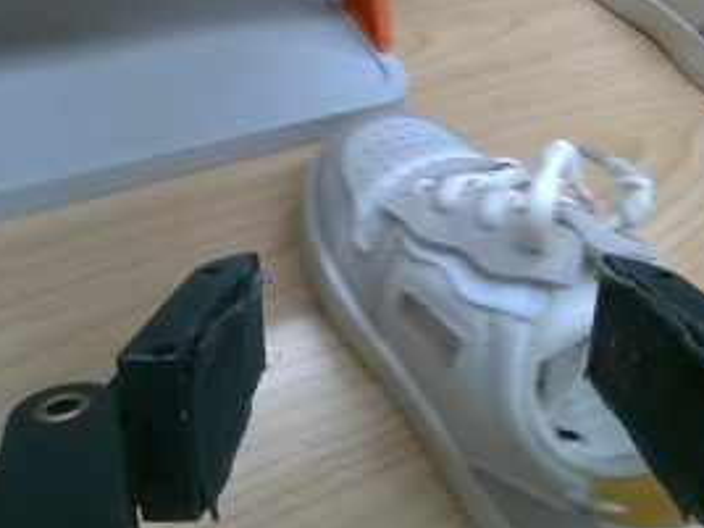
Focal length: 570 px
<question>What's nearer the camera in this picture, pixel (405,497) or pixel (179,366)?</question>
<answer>pixel (179,366)</answer>
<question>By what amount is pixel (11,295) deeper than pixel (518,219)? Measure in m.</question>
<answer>0.035 meters</answer>
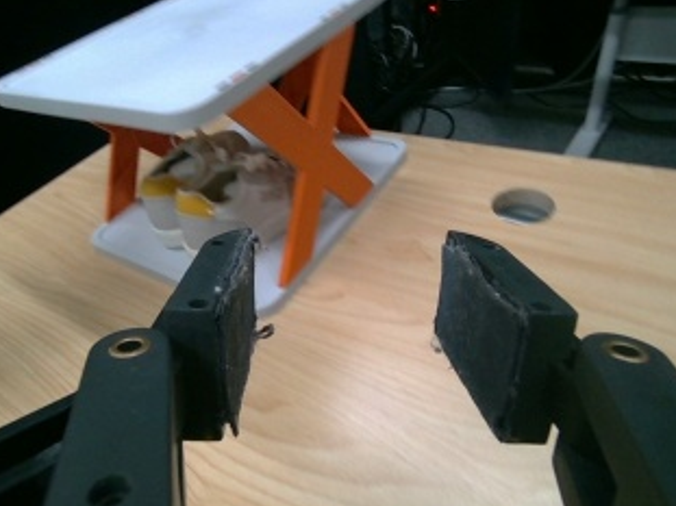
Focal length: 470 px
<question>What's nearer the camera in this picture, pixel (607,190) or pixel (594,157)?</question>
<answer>pixel (607,190)</answer>
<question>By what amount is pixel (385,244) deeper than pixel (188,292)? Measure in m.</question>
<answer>0.320 meters</answer>
